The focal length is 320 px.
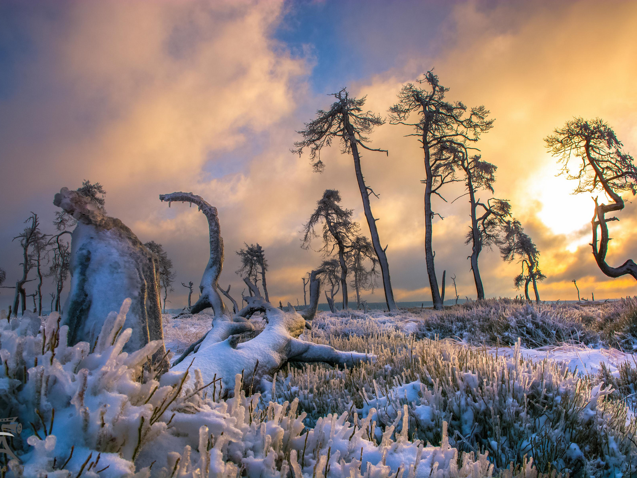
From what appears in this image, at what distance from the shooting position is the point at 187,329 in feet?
33.2

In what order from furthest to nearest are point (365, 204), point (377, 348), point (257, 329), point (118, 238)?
point (365, 204) > point (257, 329) > point (377, 348) > point (118, 238)

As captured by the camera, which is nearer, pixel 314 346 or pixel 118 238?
pixel 118 238

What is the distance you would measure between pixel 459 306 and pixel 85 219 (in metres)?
14.0

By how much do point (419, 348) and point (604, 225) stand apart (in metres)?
14.5

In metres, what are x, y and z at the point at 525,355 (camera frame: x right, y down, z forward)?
(3.51, 1.97, 5.34)

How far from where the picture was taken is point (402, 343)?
17.7ft

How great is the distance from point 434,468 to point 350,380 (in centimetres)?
263

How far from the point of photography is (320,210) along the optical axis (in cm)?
2260

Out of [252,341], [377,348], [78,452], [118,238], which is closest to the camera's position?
[78,452]

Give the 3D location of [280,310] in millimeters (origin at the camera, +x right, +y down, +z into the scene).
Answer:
(-569, 1093, 4934)

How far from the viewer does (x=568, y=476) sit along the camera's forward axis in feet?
5.95

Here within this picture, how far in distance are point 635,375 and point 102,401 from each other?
568cm

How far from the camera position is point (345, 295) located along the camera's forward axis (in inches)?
970

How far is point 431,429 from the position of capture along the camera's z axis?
98.8 inches

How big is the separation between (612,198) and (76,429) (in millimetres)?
19354

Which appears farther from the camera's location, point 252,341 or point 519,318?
point 519,318

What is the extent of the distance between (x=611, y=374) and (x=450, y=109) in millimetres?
16676

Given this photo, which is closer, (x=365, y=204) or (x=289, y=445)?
(x=289, y=445)

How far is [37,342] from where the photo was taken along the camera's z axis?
4.08 ft

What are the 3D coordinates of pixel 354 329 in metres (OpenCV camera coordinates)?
(0.94, 2.36, 8.37)

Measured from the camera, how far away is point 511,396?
2.57 metres

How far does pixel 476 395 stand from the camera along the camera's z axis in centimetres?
264
